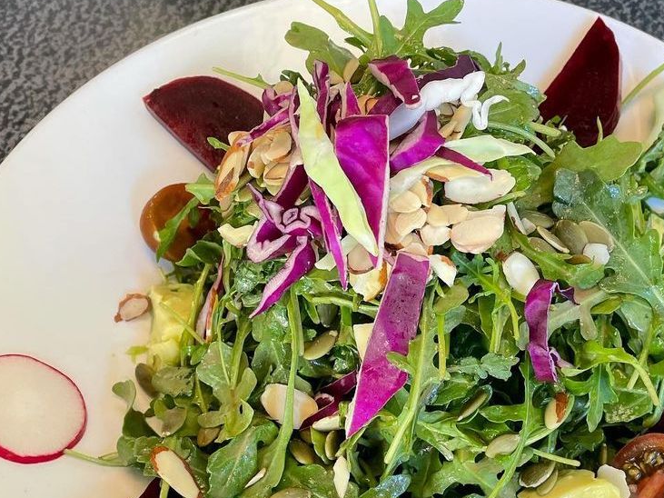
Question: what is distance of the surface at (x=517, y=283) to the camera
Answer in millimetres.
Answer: 339 millimetres.

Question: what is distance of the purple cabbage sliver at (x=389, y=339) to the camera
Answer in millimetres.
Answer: 335 millimetres.

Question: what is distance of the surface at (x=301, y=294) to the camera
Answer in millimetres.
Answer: 351 millimetres.

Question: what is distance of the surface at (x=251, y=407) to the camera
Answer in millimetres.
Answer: 356 millimetres.

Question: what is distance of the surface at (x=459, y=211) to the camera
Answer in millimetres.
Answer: 333 millimetres.

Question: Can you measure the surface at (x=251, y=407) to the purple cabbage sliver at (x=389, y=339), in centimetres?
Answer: 5.1 centimetres.

